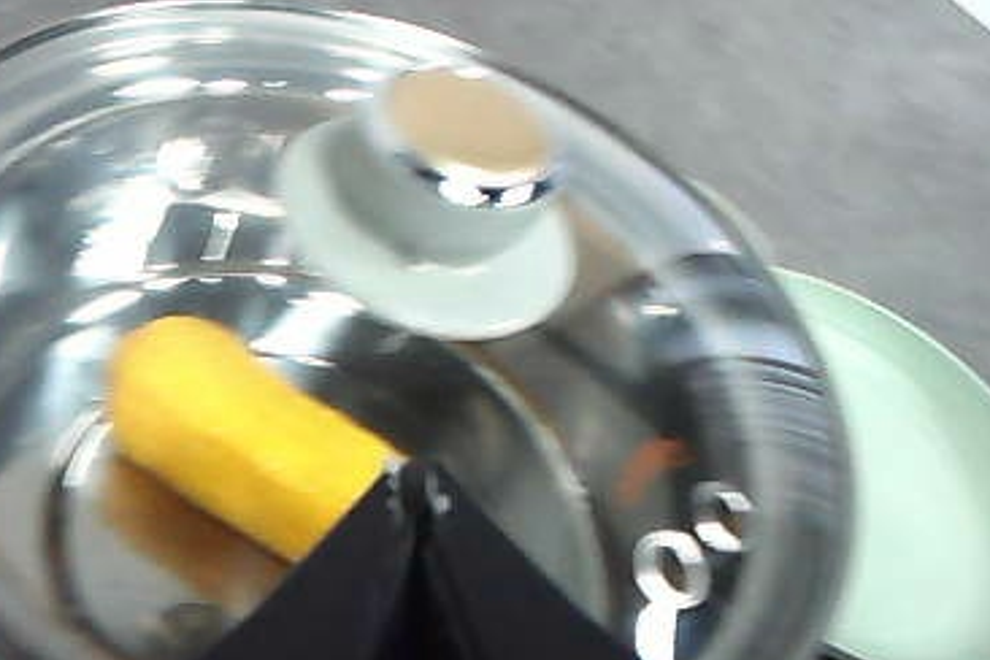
If the corn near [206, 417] swapped spots with whatever lies at the centre of the frame, would the corn head left or right? Right
Nudging the plate near [969, 572] so it sits further from the image's vertical centre line means moving it which way, right or left? Right
If the gripper were lined up over the lid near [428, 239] but meant to reach the corn, which way should it shift in the image, left or right? Left
Reading the image from its top edge downward, does the corn come before the lid? No
